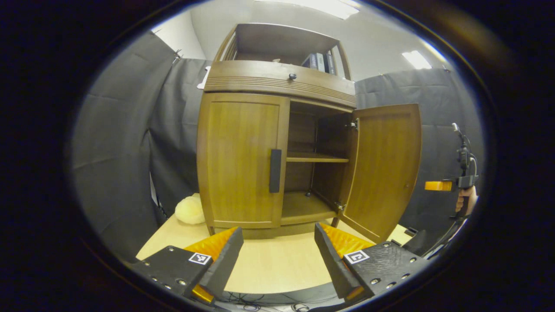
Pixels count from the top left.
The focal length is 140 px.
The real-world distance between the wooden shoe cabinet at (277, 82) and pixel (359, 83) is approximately 142.0 centimeters.
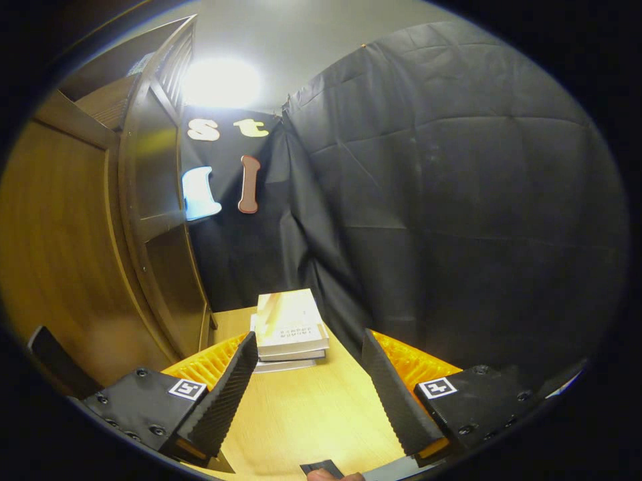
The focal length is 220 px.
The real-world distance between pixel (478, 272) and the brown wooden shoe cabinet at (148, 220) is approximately 74.7 centimeters.
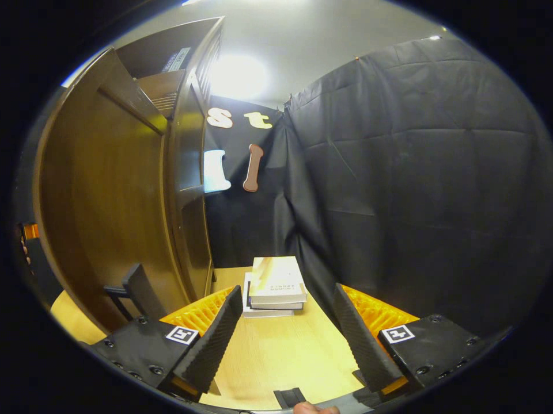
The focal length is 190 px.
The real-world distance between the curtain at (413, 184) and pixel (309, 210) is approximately 66.4 centimeters.
